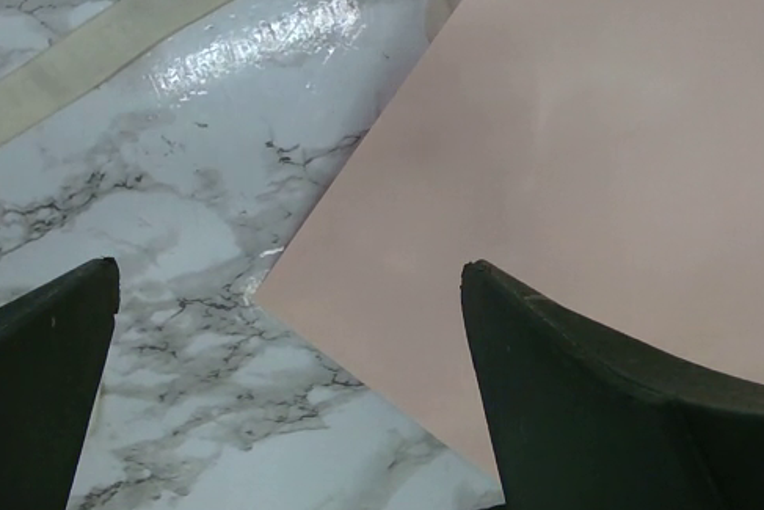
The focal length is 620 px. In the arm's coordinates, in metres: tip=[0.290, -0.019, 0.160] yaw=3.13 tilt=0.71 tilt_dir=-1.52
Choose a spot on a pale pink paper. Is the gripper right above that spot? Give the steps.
Pale pink paper: pixel (596, 134)
Going straight down, the gripper lands at: (318, 184)
Error right in the image ≈ 0.127 m
Error up in the image ≈ 0.023 m
Image right, in the arm's axes = (cos(yaw), sin(yaw)) = (cos(3.13), sin(3.13)) = (-1.000, 0.012)
Image up, in the arm's axes = (-sin(yaw), cos(yaw)) = (-0.012, -1.000)
Move = error right * image right + error up * image up = 0.127 * (-1.000, 0.012) + 0.023 * (-0.012, -1.000) = (-0.127, -0.021) m
Target = tip + move = (0.290, -0.019) + (-0.127, -0.021) = (0.163, -0.040) m
Length of the move = sqrt((-0.127)^2 + (-0.021)^2) = 0.129 m
Lined up (within 0.02 m)? 0.129 >= 0.02, so no
